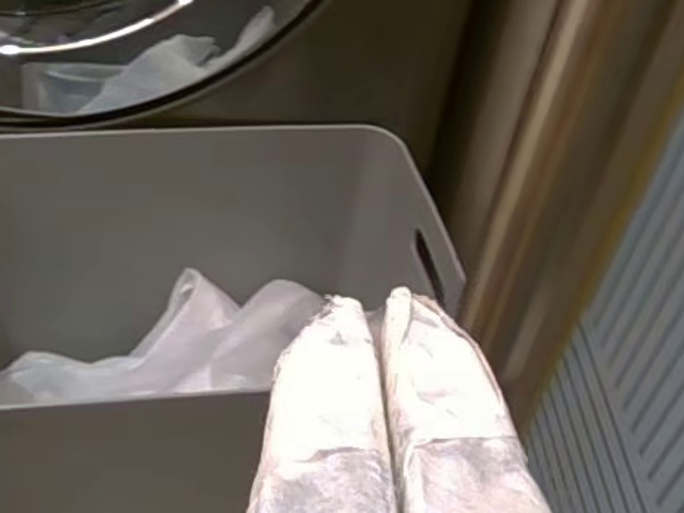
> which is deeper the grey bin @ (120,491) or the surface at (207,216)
The surface at (207,216).
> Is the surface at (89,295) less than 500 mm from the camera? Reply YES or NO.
NO.
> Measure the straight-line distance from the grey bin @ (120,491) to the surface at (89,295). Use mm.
240 mm.
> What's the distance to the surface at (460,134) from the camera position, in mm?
798 mm.
